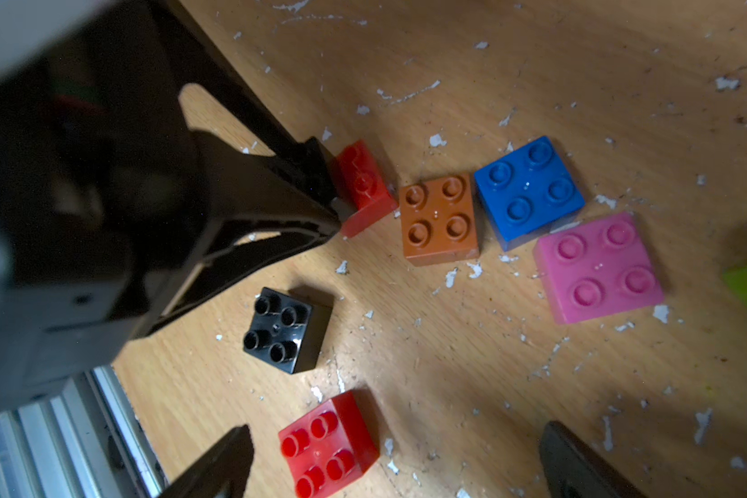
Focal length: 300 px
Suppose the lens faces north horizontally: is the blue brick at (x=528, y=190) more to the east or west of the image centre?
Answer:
east
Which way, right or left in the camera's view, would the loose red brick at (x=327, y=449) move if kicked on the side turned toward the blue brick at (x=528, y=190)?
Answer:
left
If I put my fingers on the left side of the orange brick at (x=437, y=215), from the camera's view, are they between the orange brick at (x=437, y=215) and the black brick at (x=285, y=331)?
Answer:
yes
